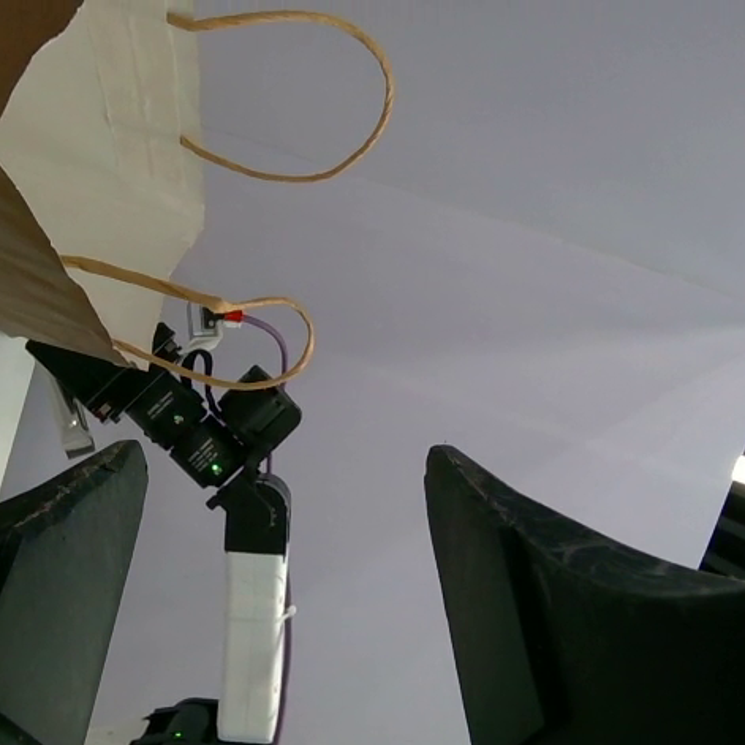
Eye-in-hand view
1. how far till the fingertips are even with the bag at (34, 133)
8.6 inches
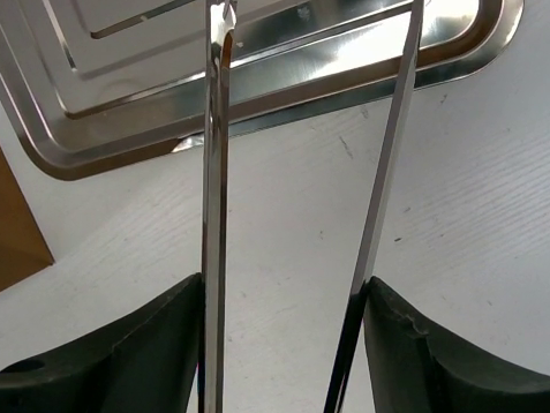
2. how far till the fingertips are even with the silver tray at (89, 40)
8.4 inches
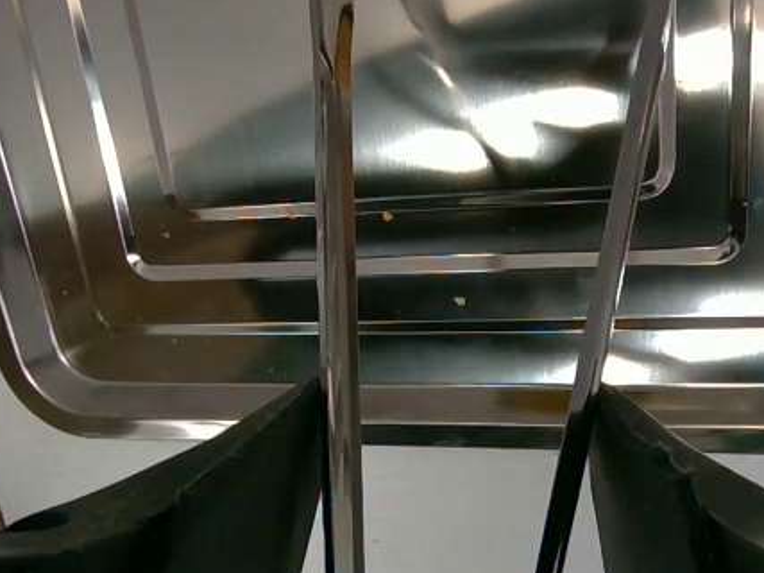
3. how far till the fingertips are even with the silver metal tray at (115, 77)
5.4 inches
